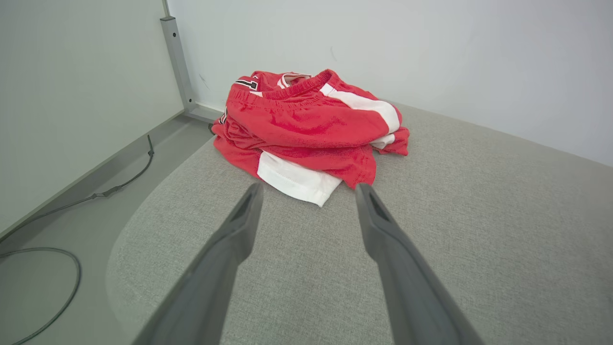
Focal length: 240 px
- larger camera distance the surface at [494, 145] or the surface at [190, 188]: surface at [494, 145]
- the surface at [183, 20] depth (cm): 69.7
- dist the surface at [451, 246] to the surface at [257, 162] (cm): 23.1
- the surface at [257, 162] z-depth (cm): 28.8
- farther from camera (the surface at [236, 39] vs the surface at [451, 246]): surface at [236, 39]
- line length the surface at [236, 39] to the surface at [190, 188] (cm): 56.8
